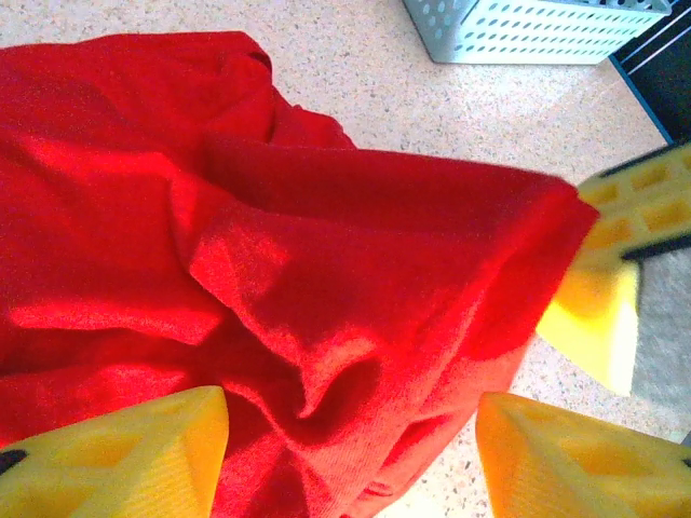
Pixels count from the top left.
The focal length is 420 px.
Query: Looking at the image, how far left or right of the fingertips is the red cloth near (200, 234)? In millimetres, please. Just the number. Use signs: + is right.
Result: -72
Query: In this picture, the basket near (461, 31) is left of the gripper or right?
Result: right
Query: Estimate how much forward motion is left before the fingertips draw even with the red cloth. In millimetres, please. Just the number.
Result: 114
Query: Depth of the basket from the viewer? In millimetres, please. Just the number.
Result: 362
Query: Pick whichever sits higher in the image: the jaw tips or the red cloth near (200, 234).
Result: the red cloth near (200, 234)
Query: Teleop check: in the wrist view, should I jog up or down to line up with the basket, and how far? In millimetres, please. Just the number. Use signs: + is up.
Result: +84
